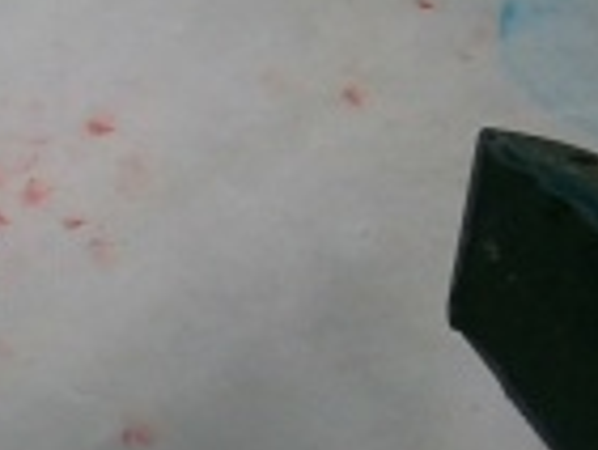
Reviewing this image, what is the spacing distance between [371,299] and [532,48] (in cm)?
6.4

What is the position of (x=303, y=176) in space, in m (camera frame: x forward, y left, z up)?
(0.158, 0.000, 0.008)

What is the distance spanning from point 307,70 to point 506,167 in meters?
0.079

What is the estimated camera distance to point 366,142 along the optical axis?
164mm

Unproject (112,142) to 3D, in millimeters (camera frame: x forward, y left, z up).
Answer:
(157, 32, 14)

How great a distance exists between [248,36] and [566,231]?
0.319ft

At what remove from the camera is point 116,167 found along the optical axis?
15.4 cm

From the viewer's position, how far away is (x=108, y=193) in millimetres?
151

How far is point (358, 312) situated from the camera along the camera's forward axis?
0.144 meters

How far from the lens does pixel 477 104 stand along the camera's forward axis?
6.77 inches

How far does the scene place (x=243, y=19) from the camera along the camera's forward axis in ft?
0.585

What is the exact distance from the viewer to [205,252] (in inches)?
5.77

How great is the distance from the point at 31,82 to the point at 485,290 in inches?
3.77

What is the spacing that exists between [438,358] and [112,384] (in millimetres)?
48

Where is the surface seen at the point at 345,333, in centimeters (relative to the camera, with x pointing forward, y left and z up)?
(14.1, -0.6, -1.6)

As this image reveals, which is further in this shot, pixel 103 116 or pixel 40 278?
pixel 103 116

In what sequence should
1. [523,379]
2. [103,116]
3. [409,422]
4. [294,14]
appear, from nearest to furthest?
[523,379]
[409,422]
[103,116]
[294,14]

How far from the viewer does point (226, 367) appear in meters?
0.135

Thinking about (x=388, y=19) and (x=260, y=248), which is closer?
(x=260, y=248)

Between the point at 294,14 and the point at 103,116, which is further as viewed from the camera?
the point at 294,14

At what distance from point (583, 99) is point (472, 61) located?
2.0 centimetres

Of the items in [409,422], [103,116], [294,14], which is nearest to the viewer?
[409,422]

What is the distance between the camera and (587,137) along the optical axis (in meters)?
0.170
